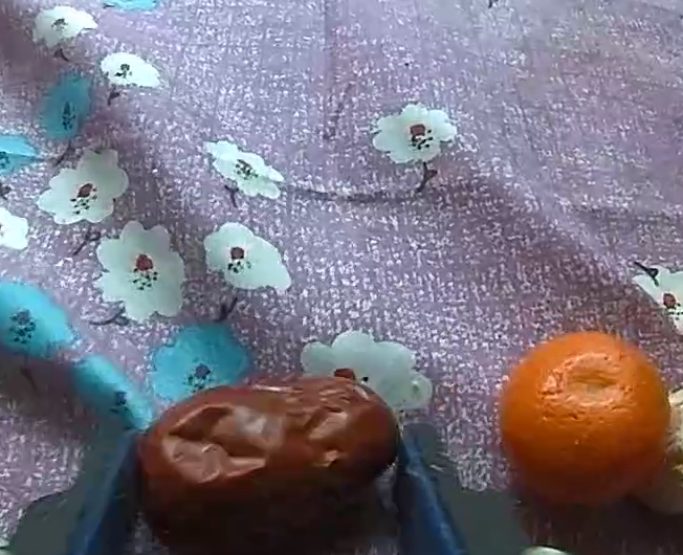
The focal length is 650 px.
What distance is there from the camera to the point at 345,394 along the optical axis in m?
0.11

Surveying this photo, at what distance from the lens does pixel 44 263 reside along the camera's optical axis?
0.15 meters

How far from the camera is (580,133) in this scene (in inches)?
7.32

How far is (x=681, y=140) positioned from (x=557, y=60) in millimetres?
50

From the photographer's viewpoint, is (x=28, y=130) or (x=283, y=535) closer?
(x=283, y=535)

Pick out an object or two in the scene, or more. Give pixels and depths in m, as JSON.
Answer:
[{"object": "orange tangerine", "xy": [585, 416], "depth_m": 0.111}, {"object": "wrinkled red date", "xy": [267, 456], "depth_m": 0.099}]

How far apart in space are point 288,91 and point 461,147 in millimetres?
54

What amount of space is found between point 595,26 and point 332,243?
151 mm

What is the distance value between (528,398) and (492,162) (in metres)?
0.07

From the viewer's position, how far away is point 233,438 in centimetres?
10.0

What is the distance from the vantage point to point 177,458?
0.321ft

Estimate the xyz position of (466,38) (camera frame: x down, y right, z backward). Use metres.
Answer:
(-0.080, 0.044, -0.205)

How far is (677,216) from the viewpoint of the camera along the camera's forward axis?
0.17 metres

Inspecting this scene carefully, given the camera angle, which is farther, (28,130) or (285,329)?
(28,130)

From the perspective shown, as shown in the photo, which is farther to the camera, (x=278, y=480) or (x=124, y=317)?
(x=124, y=317)

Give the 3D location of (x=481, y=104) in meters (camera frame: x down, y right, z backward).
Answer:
(-0.052, 0.043, -0.186)

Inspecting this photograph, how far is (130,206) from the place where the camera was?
153mm

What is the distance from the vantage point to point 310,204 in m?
0.16
